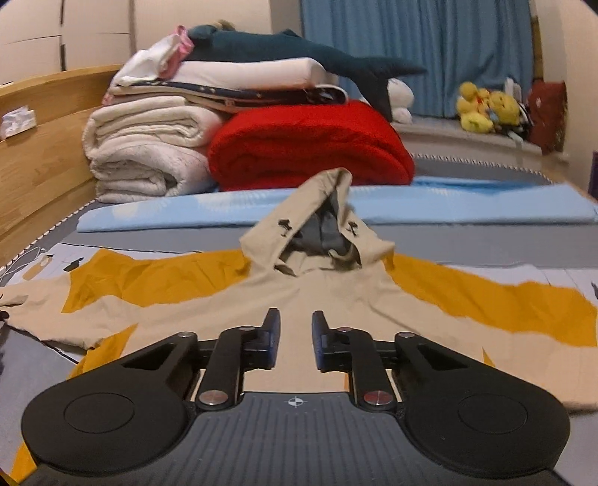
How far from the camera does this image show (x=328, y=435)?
46 mm

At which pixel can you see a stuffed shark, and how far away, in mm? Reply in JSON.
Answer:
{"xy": [299, 48], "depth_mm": 745}

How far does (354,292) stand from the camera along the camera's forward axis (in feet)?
1.340

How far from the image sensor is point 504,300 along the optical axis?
35.4 centimetres

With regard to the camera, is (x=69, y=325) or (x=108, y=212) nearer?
(x=69, y=325)

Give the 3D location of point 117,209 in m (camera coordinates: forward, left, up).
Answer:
(0.765, 0.581, 0.135)

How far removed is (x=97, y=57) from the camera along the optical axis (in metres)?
0.871

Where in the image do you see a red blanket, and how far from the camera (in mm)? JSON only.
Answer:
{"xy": [310, 142], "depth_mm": 683}

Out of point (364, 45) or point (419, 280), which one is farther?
point (364, 45)

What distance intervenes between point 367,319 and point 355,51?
5.919 feet

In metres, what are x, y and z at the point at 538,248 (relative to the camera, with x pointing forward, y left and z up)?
(0.482, -0.571, 0.008)

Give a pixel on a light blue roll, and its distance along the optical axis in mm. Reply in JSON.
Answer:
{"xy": [449, 205], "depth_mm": 651}

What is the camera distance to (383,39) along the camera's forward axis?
1.379m

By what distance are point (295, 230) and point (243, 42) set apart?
0.760 meters

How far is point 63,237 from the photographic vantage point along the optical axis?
2.367ft

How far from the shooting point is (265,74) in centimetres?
71.0

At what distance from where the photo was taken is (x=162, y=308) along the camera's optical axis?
399 mm

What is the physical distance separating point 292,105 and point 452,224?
0.547 m

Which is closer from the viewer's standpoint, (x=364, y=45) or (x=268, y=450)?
(x=268, y=450)

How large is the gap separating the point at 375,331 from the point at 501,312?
208mm
